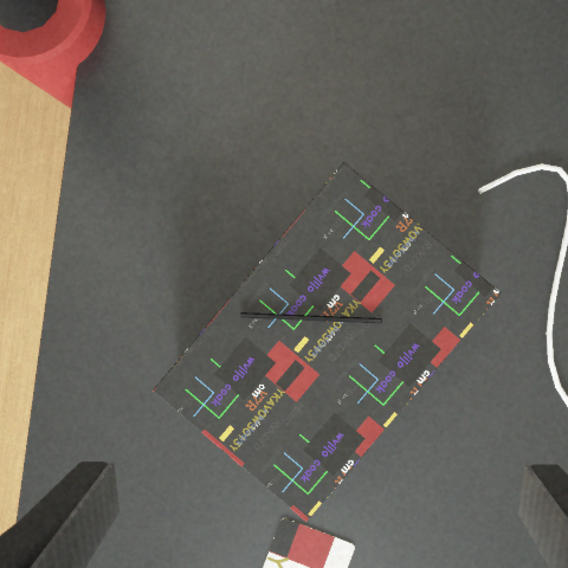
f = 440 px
Is pixel <355, 252> sitting left or right of the fingertips?
Right.
Is pixel <218, 482> sitting left or right of the fingertips?
Left.
Is pixel <335, 6> sitting left or right of the fingertips?
Right.
Is pixel <335, 6> higher or lower than the gripper's aim point in the wrist camera, and by what distance?
Up: 17.9 cm.
How far should the hand move laterally to line up with the driver bit at <310, 317>?
Left: 0.6 cm.
From this vantage point, how far off is the driver bit at <310, 317>?
25.4 cm.
